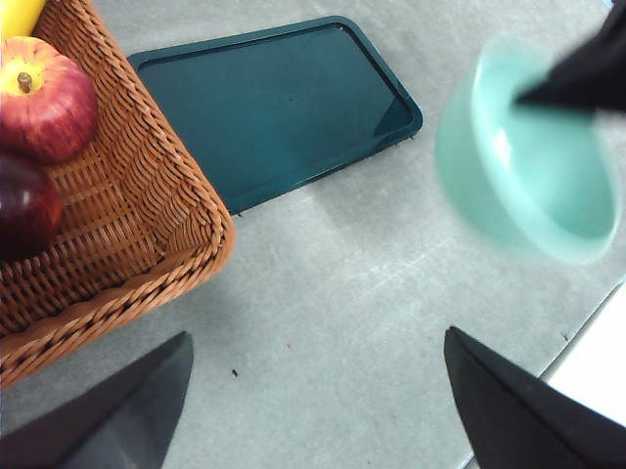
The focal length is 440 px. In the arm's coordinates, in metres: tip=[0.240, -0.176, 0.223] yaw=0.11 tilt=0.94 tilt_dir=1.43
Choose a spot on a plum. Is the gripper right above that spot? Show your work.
Plum: pixel (24, 205)
Spot straight below the gripper: (223, 433)
Offset right in the picture ≈ -0.127 m
Offset up in the picture ≈ 0.099 m
Picture right, in the arm's axes = (cos(yaw), sin(yaw)) = (cos(0.11), sin(0.11)) = (0.994, 0.110)
Picture up, in the arm's axes = (-sin(yaw), cos(yaw)) = (-0.110, 0.994)
Move = offset right * picture right + offset up * picture up = -0.127 * (0.994, 0.110) + 0.099 * (-0.110, 0.994) = (-0.137, 0.084) m
New position = tip + move = (0.240, -0.176) + (-0.137, 0.084) = (0.103, -0.092) m
Length of the move = sqrt((-0.137)^2 + 0.084^2) = 0.161 m
Lined up (within 0.02 m)? 0.161 >= 0.02, so no
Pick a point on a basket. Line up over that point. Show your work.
Basket: pixel (128, 220)
Spot straight below the gripper: (223, 433)
Offset right in the picture ≈ -0.084 m
Offset up in the picture ≈ 0.132 m
Picture right, in the arm's axes = (cos(yaw), sin(yaw)) = (cos(0.11), sin(0.11)) = (0.994, 0.110)
Picture up, in the arm's axes = (-sin(yaw), cos(yaw)) = (-0.110, 0.994)
Move = offset right * picture right + offset up * picture up = -0.084 * (0.994, 0.110) + 0.132 * (-0.110, 0.994) = (-0.098, 0.122) m
New position = tip + move = (0.240, -0.176) + (-0.098, 0.122) = (0.142, -0.054) m
Length of the move = sqrt((-0.098)^2 + 0.122^2) = 0.156 m
Lined up before the move (within 0.02 m)? 0.156 >= 0.02, so no
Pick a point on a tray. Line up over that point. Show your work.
Tray: pixel (275, 108)
Spot straight below the gripper: (223, 433)
Offset right in the picture ≈ 0.015 m
Offset up in the picture ≈ 0.274 m
Picture right, in the arm's axes = (cos(yaw), sin(yaw)) = (cos(0.11), sin(0.11)) = (0.994, 0.110)
Picture up, in the arm's axes = (-sin(yaw), cos(yaw)) = (-0.110, 0.994)
Move = offset right * picture right + offset up * picture up = 0.015 * (0.994, 0.110) + 0.274 * (-0.110, 0.994) = (-0.015, 0.274) m
New position = tip + move = (0.240, -0.176) + (-0.015, 0.274) = (0.225, 0.098) m
Length of the move = sqrt((-0.015)^2 + 0.274^2) = 0.274 m
Lined up before the move (within 0.02 m)? 0.274 >= 0.02, so no
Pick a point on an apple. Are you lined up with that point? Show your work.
Apple: pixel (44, 98)
Spot straight below the gripper: (223, 433)
Offset right in the picture ≈ -0.133 m
Offset up in the picture ≈ 0.163 m
Picture right, in the arm's axes = (cos(yaw), sin(yaw)) = (cos(0.11), sin(0.11)) = (0.994, 0.110)
Picture up, in the arm's axes = (-sin(yaw), cos(yaw)) = (-0.110, 0.994)
Move = offset right * picture right + offset up * picture up = -0.133 * (0.994, 0.110) + 0.163 * (-0.110, 0.994) = (-0.150, 0.147) m
New position = tip + move = (0.240, -0.176) + (-0.150, 0.147) = (0.090, -0.029) m
Length of the move = sqrt((-0.150)^2 + 0.147^2) = 0.210 m
Lined up (within 0.02 m)? 0.210 >= 0.02, so no
